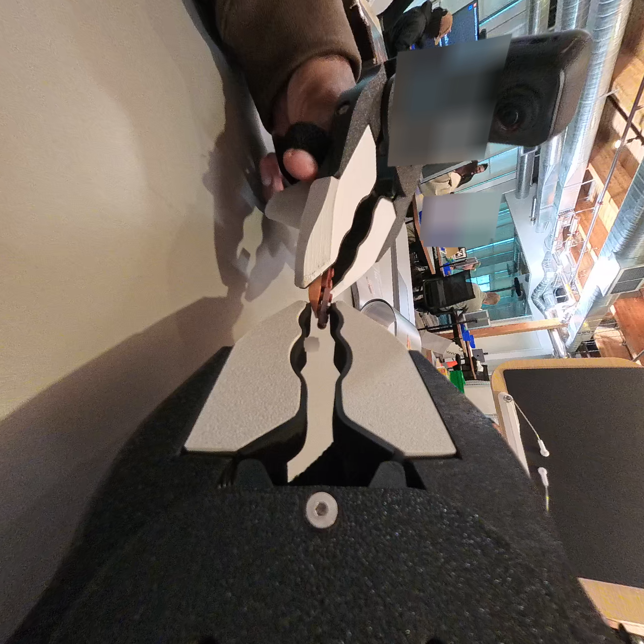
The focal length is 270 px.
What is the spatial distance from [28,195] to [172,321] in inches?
2.68

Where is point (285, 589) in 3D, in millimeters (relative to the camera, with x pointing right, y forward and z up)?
(-6, 41, -40)

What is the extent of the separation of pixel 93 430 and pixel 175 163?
144mm

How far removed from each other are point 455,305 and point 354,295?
419.5cm

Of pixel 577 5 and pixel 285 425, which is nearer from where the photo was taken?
pixel 285 425

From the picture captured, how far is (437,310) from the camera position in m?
4.028

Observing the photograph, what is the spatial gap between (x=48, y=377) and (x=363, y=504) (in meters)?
0.115

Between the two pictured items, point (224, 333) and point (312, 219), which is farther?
point (224, 333)

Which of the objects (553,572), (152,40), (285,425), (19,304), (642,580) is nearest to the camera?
(553,572)

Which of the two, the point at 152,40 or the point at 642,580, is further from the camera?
the point at 642,580

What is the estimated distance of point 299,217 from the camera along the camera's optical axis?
15.2 cm

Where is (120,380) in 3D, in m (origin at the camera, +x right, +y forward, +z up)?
(-0.085, 0.114, -0.025)

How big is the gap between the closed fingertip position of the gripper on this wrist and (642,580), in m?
0.565

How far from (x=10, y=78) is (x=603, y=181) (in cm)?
638.9

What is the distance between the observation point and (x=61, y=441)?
9.5cm

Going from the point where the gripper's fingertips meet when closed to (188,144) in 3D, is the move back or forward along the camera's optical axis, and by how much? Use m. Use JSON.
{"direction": "forward", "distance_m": 0.023}

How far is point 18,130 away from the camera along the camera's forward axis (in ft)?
0.327

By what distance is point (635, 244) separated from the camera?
2.944m

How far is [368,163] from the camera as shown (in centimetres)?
15.4

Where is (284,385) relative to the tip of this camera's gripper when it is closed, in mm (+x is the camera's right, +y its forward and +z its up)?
(-11, -64, -27)

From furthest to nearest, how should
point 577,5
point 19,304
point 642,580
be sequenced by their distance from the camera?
point 577,5 > point 642,580 > point 19,304

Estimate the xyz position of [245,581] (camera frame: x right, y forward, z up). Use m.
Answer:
(-0.012, 0.041, -0.040)

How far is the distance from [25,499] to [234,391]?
0.078 m

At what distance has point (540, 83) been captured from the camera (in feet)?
0.424

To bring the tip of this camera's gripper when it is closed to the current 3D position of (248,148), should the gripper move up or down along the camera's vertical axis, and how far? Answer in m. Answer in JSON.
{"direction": "up", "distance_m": 0.133}

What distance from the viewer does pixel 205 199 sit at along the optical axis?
17.1cm

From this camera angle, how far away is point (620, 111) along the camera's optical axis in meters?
3.614
